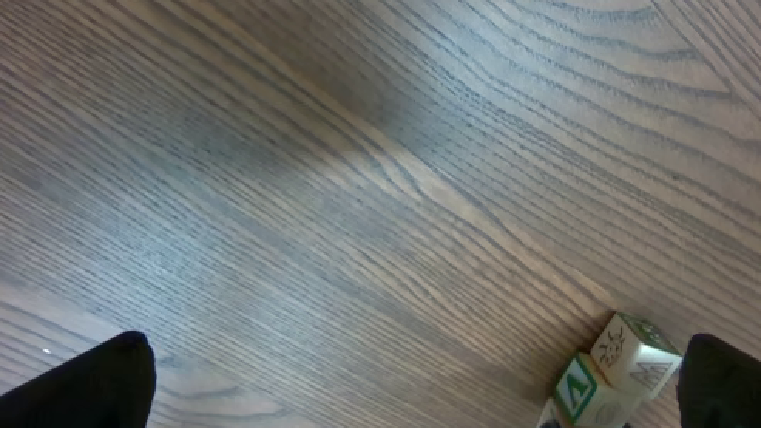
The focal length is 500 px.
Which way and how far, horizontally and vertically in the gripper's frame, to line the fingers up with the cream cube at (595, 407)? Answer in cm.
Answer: It's 10.2 centimeters to the right and 15.8 centimeters down in the gripper's frame.
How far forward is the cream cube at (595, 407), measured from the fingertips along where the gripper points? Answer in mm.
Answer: 120 millimeters forward.
